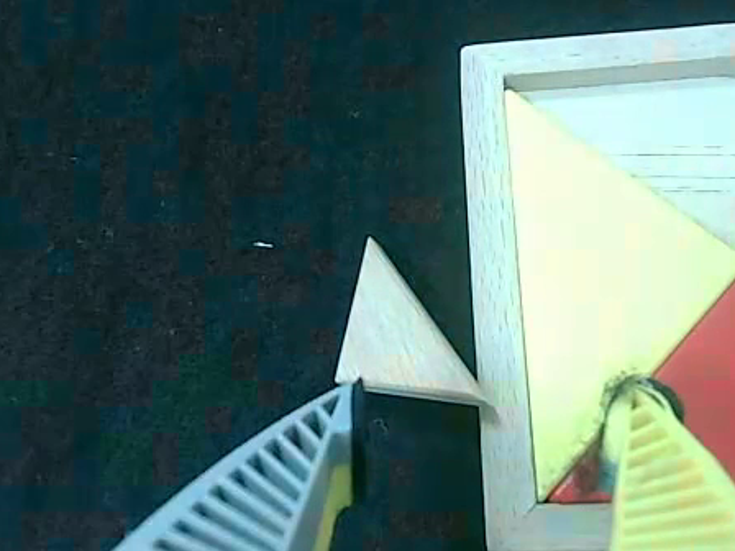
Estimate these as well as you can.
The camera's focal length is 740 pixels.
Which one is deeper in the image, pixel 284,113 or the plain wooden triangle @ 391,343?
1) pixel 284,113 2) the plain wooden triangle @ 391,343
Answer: 1
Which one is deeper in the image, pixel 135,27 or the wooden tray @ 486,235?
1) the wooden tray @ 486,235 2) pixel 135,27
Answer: 2
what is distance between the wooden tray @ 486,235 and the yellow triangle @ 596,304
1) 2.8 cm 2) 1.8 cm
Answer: 1
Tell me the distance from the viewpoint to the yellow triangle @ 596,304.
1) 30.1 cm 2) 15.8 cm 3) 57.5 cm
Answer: 2
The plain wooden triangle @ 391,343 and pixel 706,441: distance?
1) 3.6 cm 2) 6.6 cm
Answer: 2
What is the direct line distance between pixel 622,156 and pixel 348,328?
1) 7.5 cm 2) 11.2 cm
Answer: 1
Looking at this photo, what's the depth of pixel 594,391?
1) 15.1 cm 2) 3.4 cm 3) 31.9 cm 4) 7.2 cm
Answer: 1
